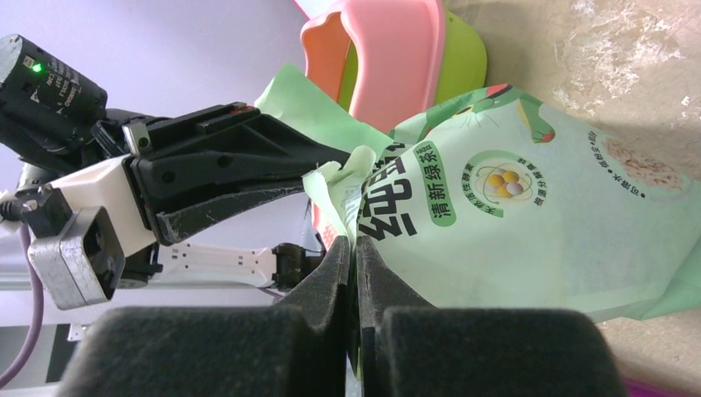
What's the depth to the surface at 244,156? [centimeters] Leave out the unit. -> 22.5
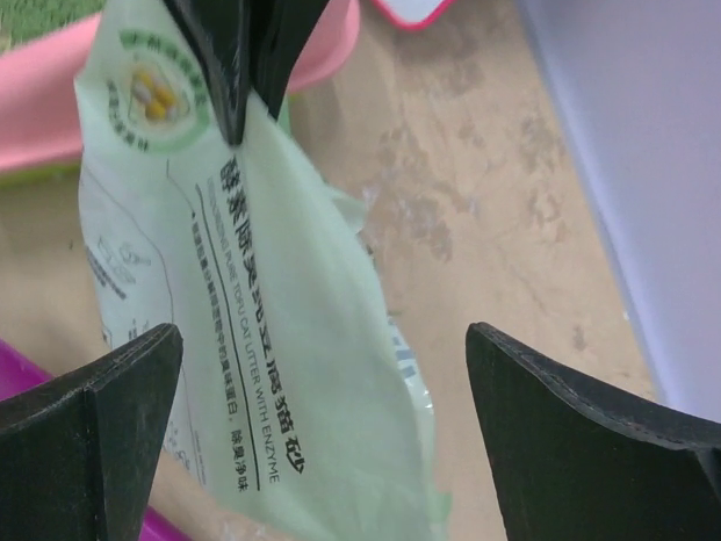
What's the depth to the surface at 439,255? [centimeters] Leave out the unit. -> 44.1
